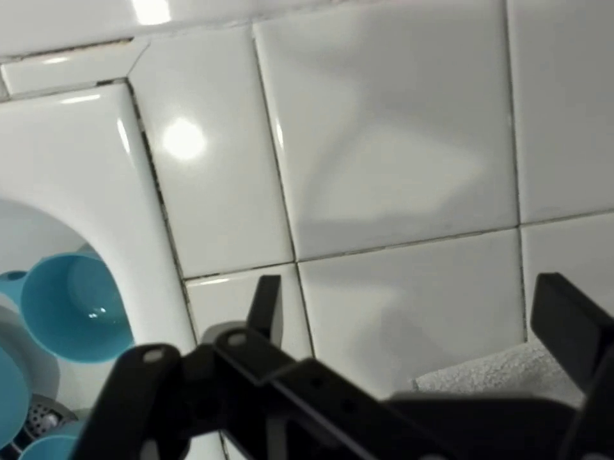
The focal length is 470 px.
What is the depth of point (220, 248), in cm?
22.7
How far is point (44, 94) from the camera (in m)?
0.214
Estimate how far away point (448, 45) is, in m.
0.208
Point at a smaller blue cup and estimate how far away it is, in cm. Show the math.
Position in the image: (65, 296)
Opposite edges: (42, 259), (81, 362)
Size in the image = sqrt((81 - 42)^2 + (362 - 259)^2) = 110 px
Actual size: about 8.9 cm
Depth = focal length * actual size / size in the image = 470 * 8.9 / 110 = 38.0 cm
